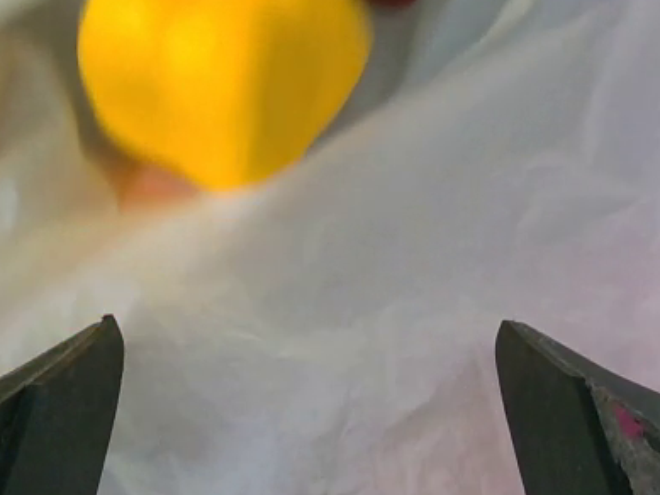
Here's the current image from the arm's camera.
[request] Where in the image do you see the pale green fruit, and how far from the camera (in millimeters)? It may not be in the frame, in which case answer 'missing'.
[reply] missing
